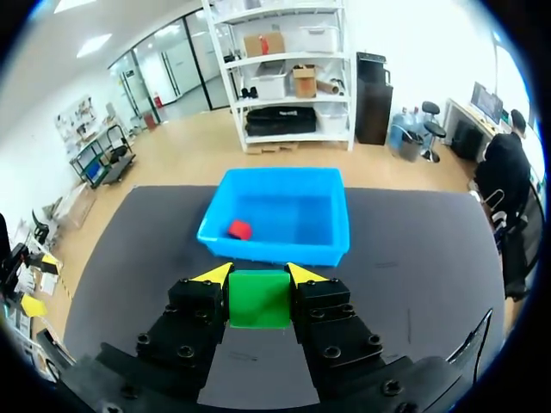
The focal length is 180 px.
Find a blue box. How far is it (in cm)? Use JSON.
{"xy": [273, 251], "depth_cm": 25.5}
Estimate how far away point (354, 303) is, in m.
0.22
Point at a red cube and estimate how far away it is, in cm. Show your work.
Location: (240, 229)
Endpoints: (229, 226), (251, 233)
Size in the image = sqrt((251 - 229)^2 + (233 - 226)^2) = 23 px
Real size: about 4.1 cm
Depth = focal length * real size / size in the image = 180 * 4.1 / 23 = 32.1 cm
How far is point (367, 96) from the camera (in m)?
1.33
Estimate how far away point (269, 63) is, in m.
1.34
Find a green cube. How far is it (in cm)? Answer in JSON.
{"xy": [258, 299], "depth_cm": 8.7}
